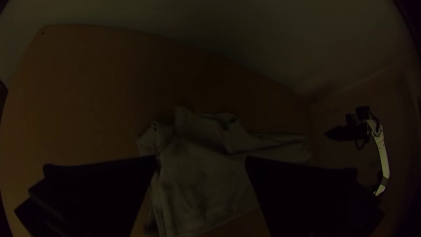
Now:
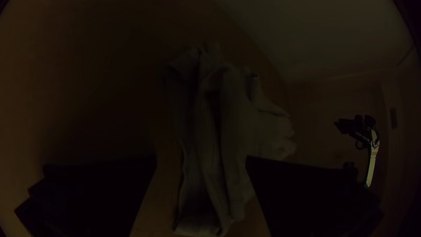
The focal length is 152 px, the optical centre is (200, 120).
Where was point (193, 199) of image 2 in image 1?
[158, 221]
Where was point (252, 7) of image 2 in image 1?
[241, 42]
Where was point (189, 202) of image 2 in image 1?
[155, 222]
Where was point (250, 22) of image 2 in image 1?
[246, 56]
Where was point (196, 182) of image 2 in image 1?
[160, 211]
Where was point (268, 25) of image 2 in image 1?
[265, 53]
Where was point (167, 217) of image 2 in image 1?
[141, 227]
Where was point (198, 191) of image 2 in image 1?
[161, 216]
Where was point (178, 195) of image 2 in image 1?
[148, 216]
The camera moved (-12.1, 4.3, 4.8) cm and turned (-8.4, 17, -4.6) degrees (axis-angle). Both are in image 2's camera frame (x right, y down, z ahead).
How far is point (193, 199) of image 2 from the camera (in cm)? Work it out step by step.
Match in image 1: (158, 221)
Lens distortion: too large to triangulate
Estimated depth ≈ 12.6 cm
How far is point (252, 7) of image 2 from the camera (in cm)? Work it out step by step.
Match in image 1: (241, 42)
Lens distortion: too large to triangulate
Estimated depth ≈ 31.7 cm
